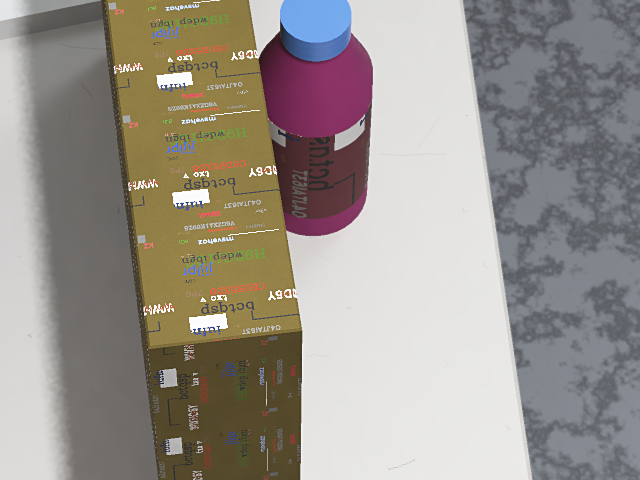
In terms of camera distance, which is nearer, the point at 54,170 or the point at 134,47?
the point at 134,47

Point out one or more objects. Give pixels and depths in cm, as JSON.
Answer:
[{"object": "bottle", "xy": [318, 115], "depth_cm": 104.1}]

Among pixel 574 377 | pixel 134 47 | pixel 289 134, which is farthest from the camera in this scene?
pixel 574 377

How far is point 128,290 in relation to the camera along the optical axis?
1.105 meters

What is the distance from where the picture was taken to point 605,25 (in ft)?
7.172

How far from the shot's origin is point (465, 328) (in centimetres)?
109.6

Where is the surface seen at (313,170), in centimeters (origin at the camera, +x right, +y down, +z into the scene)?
(-0.3, -3.1, 107.5)

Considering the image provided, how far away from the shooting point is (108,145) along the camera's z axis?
3.762 feet

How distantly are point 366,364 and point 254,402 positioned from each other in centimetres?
17.6

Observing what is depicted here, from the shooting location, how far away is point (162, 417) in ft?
3.003

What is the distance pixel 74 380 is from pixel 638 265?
1043mm

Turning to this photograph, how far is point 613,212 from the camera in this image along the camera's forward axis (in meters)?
2.080

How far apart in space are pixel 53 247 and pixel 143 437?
10.7 centimetres

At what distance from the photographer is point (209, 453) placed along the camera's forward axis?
0.946m

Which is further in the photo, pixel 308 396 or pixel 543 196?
pixel 543 196

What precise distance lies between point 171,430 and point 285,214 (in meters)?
0.208

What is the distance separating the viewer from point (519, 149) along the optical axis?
211.4 centimetres

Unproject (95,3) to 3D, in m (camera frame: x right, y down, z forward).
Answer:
(-0.108, -0.113, 1.174)
